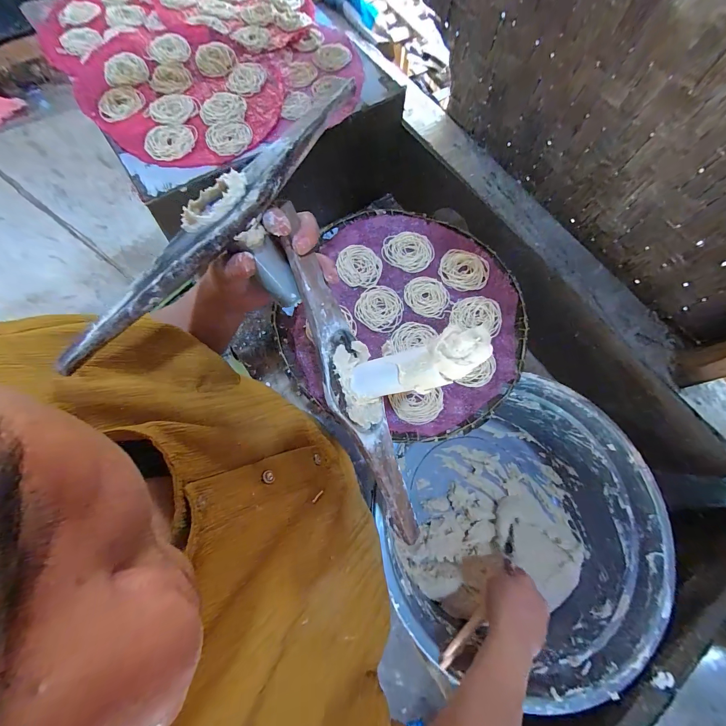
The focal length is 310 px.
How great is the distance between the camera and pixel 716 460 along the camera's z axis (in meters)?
0.507

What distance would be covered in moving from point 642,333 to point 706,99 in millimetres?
377

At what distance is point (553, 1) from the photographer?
1.679 feet

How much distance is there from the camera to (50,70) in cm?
85.4

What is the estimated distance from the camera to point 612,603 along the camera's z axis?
0.459 m

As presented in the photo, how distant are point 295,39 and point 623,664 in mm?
1169

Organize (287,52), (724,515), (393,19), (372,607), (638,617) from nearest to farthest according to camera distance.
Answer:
1. (372,607)
2. (638,617)
3. (724,515)
4. (287,52)
5. (393,19)

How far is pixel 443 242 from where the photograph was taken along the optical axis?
0.538 metres

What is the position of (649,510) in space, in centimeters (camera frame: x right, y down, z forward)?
(42.1, 21.6, 46.1)

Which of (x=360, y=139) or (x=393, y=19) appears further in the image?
(x=393, y=19)

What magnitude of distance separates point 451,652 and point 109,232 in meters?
1.546

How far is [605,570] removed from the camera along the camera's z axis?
1.632 ft

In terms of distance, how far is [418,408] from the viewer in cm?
43.2

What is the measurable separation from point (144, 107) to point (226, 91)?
14.5 cm

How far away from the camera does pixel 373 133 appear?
61.9 cm

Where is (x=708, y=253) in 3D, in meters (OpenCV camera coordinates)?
(0.579, -0.184, 0.526)

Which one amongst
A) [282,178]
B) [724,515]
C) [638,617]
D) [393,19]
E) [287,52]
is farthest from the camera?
[393,19]

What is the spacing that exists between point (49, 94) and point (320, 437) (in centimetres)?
127.3

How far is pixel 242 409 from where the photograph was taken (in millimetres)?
312

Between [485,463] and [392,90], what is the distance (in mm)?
762

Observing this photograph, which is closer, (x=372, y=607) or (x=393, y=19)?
(x=372, y=607)

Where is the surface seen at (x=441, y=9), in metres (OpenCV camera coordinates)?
(0.172, -0.776, 0.689)
